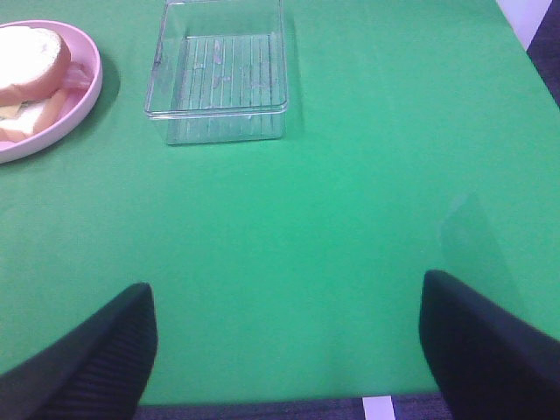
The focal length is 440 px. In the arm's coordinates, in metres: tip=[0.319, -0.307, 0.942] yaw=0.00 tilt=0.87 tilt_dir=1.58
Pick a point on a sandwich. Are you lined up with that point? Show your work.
Sandwich: at (26, 74)
Where the gripper would land if lowered straight down: (273, 386)
Error right in the picture ≈ -0.238 m
Error up in the picture ≈ 0.276 m
Picture right, in the arm's axes = (cos(yaw), sin(yaw)) = (cos(0.00), sin(0.00)) = (1.000, 0.000)
Picture up, in the arm's axes = (-sin(yaw), cos(yaw)) = (0.000, 1.000)
Move = error right × picture right + error up × picture up = -0.238 × (1.000, 0.000) + 0.276 × (0.000, 1.000) = (-0.238, 0.276) m
Goal = tip + move = (0.319, -0.307) + (-0.238, 0.276) = (0.081, -0.031) m
Distance to move = √((-0.238)² + 0.276²) = 0.364 m
Lined up (within 0.02 m)? 0.364 ≥ 0.02, so no
